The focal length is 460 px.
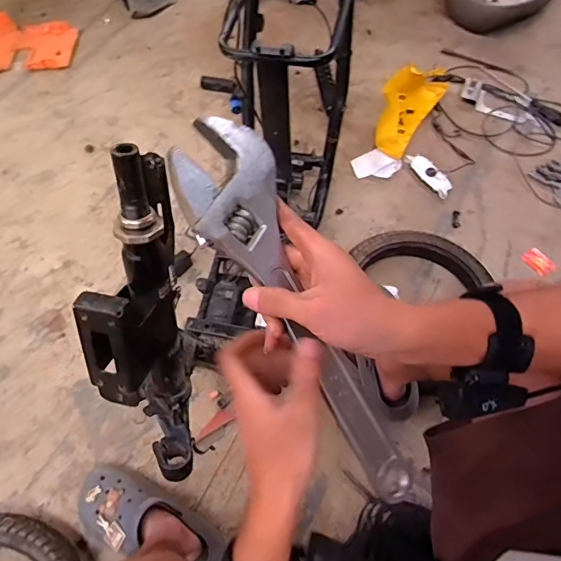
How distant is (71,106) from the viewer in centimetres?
130.1

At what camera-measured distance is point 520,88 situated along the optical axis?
4.600 feet

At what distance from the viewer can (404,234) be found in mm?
1040

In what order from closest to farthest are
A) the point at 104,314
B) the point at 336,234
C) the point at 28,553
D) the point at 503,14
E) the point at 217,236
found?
the point at 217,236 < the point at 104,314 < the point at 28,553 < the point at 336,234 < the point at 503,14

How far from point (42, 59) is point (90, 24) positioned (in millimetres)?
209

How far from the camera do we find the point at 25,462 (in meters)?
0.863

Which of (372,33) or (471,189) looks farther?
(372,33)

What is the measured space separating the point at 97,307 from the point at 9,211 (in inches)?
36.76

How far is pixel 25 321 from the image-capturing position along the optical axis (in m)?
1.006

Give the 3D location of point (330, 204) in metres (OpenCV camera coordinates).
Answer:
(0.125, -0.192, 1.149)

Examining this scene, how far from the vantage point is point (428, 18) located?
4.940 feet

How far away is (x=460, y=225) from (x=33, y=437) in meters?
1.060

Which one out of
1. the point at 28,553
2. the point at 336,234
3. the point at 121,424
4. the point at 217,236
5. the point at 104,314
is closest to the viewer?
the point at 217,236

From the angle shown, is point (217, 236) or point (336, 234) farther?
point (336, 234)

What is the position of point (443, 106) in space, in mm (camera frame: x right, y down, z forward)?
(475, -507, 1324)

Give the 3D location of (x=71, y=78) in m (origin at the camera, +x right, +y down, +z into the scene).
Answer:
(-0.623, -0.602, 1.357)

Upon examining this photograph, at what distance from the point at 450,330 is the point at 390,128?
971mm

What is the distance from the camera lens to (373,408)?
2.725 ft

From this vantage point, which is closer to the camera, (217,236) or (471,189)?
(217,236)

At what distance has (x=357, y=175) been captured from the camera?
1.201 metres

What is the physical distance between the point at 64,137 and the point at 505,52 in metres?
1.383

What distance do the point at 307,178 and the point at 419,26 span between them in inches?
30.32

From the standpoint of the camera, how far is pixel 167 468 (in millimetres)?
527
